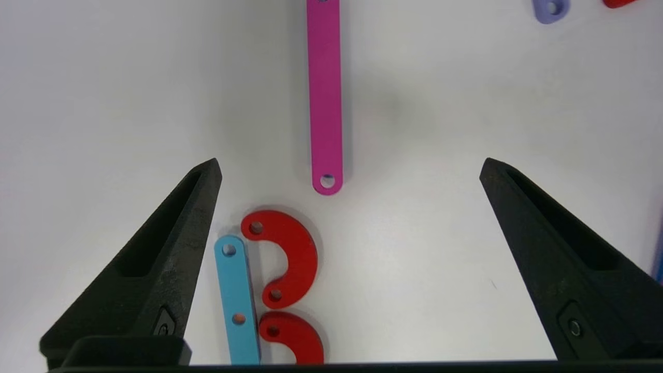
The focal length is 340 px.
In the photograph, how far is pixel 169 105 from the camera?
221mm

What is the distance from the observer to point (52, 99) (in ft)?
0.728

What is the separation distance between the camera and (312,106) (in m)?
0.206

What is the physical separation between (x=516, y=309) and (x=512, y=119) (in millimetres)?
138

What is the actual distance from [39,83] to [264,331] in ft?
0.743

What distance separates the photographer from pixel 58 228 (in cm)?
23.4

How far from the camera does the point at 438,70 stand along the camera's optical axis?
218mm

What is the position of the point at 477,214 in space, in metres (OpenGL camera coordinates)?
(0.104, -0.021, -0.232)

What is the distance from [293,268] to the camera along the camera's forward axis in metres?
0.229

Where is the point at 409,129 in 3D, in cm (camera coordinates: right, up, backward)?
(5.4, 3.7, -22.3)

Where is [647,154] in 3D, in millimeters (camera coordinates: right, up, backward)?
(219, 20, -227)

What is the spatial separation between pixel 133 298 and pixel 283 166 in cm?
16.2

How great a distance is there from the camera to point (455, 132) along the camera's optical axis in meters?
0.224

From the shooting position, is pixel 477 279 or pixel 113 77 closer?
pixel 113 77

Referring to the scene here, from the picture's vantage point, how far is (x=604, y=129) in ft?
0.735

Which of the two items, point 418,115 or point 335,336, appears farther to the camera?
point 335,336

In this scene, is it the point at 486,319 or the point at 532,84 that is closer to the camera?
the point at 532,84

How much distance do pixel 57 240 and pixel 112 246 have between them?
0.039 metres

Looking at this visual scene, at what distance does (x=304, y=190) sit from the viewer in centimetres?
22.9

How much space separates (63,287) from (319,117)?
8.74 inches

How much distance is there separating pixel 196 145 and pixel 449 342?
0.231 m
